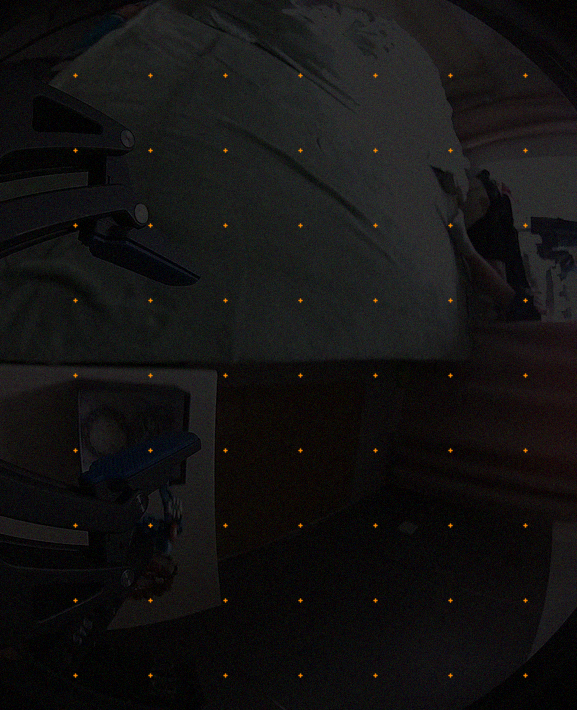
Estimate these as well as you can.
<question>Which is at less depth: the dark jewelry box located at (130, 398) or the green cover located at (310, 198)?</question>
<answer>dark jewelry box</answer>
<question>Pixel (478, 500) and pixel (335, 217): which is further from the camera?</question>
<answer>pixel (478, 500)</answer>
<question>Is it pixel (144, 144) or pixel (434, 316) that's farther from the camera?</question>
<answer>pixel (434, 316)</answer>
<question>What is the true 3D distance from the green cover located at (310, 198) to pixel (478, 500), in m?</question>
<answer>1.591</answer>
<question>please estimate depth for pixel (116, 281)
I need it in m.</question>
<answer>0.254</answer>
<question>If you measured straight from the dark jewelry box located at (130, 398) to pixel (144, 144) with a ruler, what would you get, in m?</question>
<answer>0.327</answer>
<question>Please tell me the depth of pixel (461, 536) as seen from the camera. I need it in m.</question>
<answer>0.906</answer>
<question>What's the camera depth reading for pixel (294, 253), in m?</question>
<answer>0.421</answer>
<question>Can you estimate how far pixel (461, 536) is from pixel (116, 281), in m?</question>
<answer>1.527</answer>
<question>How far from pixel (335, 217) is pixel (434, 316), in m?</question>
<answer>0.550</answer>
